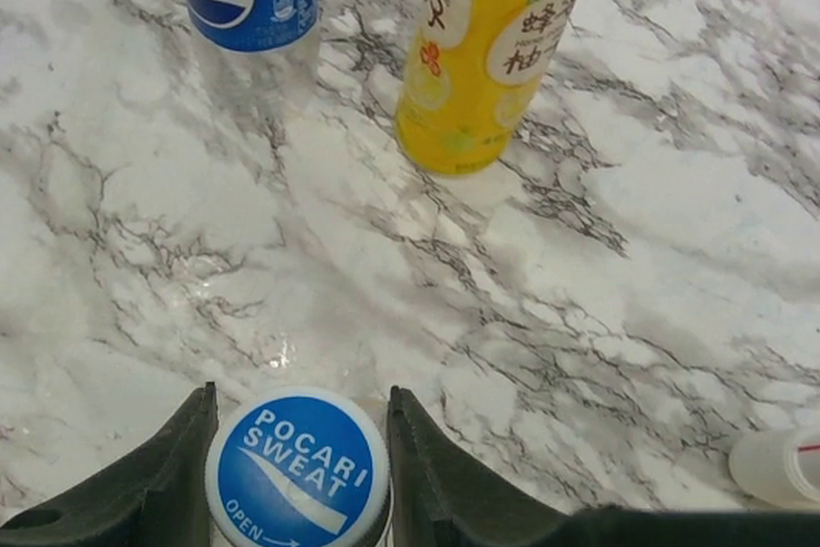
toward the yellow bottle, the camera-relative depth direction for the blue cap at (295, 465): farther
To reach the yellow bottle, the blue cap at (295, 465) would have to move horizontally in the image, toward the right.
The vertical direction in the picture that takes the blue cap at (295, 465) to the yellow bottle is up.
